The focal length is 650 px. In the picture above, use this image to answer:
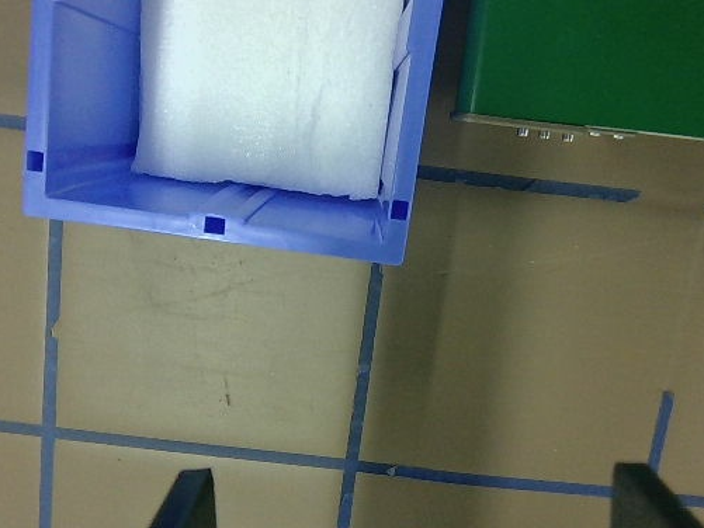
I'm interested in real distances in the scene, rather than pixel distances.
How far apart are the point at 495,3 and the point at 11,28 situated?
1.069 ft

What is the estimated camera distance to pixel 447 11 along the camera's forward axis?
441 millimetres

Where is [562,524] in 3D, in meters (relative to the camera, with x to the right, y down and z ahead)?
(0.171, 0.212, 0.532)

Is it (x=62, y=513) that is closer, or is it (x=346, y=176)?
(x=346, y=176)

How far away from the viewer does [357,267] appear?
482 millimetres

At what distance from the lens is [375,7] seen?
0.414 meters

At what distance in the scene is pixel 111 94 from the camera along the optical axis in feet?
1.293

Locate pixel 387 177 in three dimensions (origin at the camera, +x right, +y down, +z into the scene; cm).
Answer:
(2.1, -5.1, 38.2)

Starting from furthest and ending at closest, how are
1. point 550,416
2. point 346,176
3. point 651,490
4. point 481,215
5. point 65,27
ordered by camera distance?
point 550,416 > point 481,215 > point 346,176 > point 65,27 > point 651,490

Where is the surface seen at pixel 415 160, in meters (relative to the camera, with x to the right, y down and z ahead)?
(0.033, -0.054, 0.335)

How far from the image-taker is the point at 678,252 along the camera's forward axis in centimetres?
47.9

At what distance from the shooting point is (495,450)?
1.693ft

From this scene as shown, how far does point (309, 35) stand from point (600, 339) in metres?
0.309

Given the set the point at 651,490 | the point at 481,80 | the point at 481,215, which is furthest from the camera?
the point at 481,215

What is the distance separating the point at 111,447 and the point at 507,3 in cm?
43.2

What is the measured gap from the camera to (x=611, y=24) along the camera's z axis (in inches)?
14.82

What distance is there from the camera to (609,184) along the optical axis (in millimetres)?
468

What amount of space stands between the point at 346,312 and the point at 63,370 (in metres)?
0.221

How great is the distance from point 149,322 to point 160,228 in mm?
177

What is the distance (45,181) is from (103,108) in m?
0.075

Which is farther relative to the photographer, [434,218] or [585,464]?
[585,464]

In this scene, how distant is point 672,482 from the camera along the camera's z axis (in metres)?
0.523

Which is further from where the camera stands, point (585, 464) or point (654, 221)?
point (585, 464)
